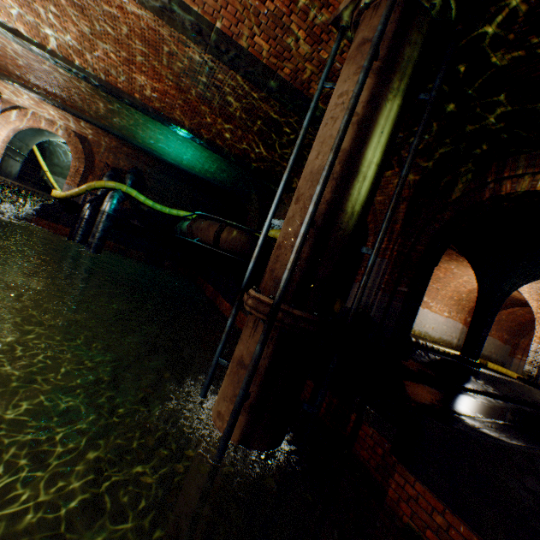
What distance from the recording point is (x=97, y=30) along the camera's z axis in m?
6.50

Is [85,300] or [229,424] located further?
[85,300]

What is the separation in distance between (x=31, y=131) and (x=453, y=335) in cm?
2978

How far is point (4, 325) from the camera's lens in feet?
38.0

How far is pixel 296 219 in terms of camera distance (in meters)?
3.40

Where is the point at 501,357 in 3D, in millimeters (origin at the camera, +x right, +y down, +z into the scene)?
(17033, 6409, 20029)

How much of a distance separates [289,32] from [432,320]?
16452mm

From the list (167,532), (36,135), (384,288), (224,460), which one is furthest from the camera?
(36,135)

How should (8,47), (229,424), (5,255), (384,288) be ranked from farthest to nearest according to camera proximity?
(5,255)
(8,47)
(384,288)
(229,424)

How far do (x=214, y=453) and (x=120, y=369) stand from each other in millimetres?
10564

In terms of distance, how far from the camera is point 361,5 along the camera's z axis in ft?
11.7

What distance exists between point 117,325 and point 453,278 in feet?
61.4

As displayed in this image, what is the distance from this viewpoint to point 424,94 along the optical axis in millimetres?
3535

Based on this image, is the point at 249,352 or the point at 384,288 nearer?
the point at 249,352

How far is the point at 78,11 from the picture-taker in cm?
613

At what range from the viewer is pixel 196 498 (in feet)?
10.8

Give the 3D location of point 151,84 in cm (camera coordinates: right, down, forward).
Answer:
(-336, -529, 780)

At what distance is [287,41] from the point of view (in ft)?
15.1

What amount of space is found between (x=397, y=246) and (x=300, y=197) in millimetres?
4631

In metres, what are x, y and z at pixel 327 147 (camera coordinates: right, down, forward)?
(0.71, -1.51, 3.37)

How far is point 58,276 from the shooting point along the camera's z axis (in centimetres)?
1403

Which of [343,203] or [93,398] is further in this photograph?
[93,398]

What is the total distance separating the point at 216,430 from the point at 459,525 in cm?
266
